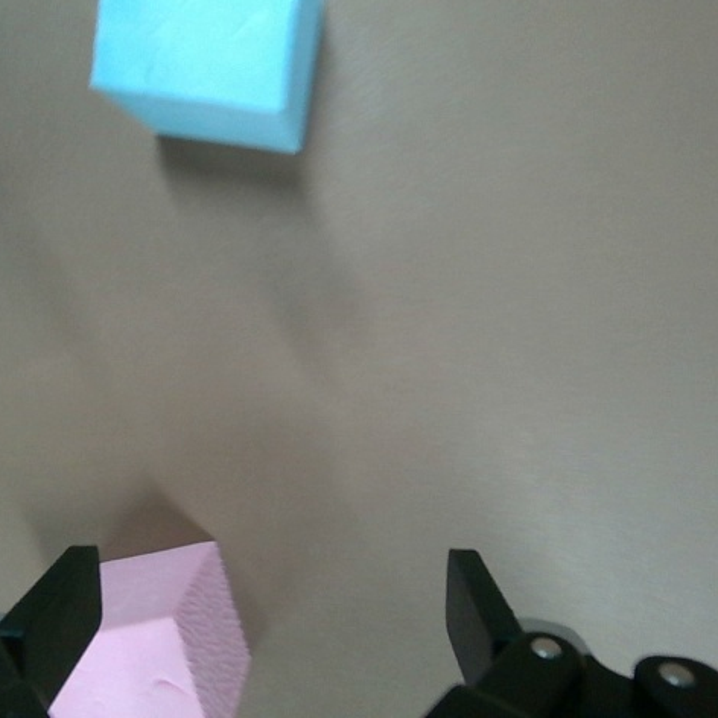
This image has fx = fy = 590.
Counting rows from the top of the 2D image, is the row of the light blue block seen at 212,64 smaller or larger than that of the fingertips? Smaller.
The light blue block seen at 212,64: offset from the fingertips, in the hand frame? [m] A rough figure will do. Left: 0.02 m, up: 0.15 m, forward: 0.03 m.
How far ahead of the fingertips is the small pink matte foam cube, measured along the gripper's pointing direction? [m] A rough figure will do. 0.04 m.
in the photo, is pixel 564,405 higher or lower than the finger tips Higher.
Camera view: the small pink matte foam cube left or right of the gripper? Left.
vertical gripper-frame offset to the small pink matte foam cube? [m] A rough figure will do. Down: 0.04 m.
